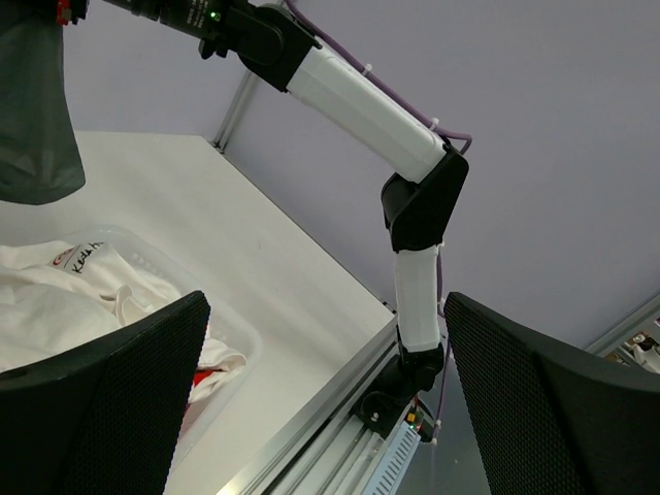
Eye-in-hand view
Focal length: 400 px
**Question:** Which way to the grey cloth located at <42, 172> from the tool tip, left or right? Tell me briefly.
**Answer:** The grey cloth located at <42, 172>? left.

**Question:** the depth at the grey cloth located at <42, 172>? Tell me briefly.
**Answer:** Estimated at 39.4 centimetres.

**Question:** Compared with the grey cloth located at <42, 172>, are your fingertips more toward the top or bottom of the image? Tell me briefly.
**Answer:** The fingertips are closer to the bottom edge than the grey cloth located at <42, 172>.

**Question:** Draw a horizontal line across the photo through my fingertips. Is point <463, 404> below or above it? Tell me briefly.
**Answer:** In the photo, point <463, 404> is below the fingertips.

